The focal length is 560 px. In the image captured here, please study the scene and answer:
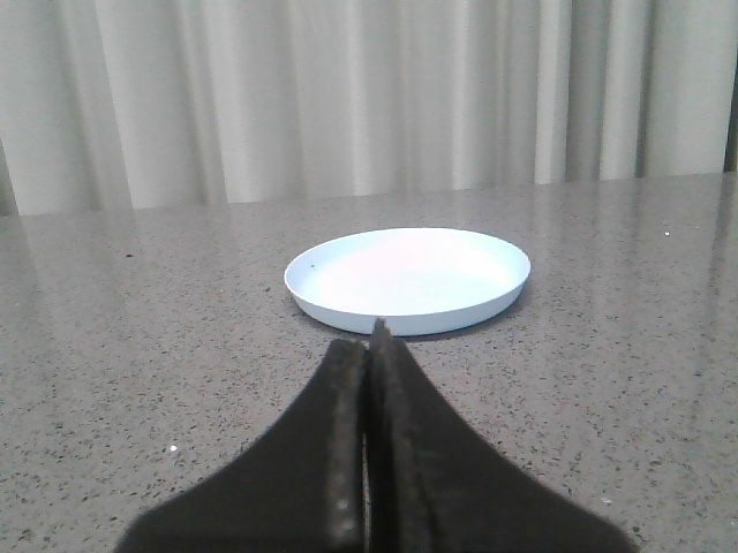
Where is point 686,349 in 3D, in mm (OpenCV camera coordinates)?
(180, 56, 324)

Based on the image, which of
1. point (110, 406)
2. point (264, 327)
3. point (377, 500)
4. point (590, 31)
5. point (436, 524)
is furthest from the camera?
point (590, 31)

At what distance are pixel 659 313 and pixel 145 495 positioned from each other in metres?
0.315

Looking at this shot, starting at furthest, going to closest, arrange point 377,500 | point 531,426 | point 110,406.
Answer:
point 110,406 > point 531,426 > point 377,500

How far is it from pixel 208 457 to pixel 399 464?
211mm

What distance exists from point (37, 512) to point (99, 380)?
0.106 m

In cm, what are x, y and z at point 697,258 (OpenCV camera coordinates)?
(26.1, 0.6, 45.4)

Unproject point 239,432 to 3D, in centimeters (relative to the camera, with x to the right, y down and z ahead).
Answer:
(-6.4, 8.9, 27.8)

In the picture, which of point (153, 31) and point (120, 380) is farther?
point (153, 31)

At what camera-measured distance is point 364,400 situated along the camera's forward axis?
0.347 feet

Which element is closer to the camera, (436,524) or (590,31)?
(436,524)

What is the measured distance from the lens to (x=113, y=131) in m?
0.729

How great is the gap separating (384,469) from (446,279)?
36.7cm

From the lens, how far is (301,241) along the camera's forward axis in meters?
0.575

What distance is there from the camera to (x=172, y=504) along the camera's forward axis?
0.200 ft

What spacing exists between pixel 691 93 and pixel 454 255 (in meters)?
0.424

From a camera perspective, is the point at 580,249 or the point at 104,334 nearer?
the point at 104,334

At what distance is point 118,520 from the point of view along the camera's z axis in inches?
9.03

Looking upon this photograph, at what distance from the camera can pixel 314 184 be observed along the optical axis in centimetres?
74.7

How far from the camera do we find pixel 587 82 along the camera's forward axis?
694 mm

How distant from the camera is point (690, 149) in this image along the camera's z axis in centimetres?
71.6

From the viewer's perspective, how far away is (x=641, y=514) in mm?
215

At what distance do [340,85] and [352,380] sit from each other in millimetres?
645
